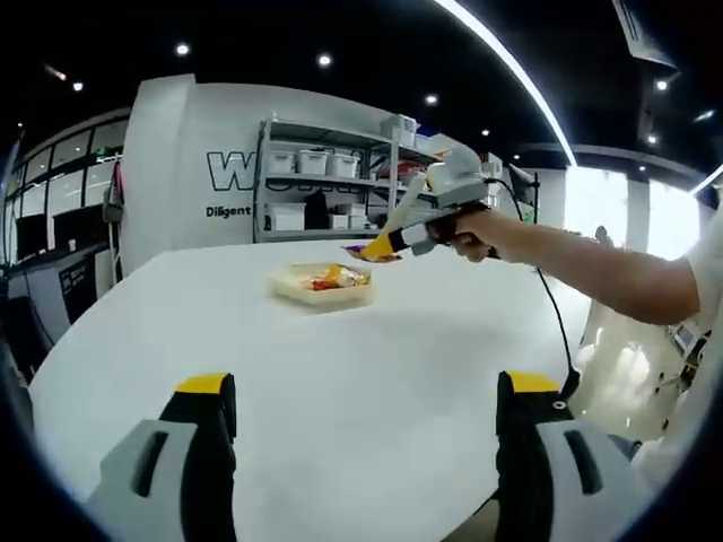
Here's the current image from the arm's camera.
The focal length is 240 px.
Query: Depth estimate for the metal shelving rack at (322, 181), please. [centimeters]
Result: Its depth is about 231.9 cm.
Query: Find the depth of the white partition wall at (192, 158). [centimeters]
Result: About 189.2 cm from the camera.
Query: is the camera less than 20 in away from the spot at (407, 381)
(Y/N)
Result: Y
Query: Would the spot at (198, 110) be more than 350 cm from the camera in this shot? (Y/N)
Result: N
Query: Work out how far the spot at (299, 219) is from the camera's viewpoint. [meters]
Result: 2.366 m.
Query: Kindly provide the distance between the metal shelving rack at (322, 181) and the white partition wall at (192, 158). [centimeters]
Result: It's about 155.3 cm.
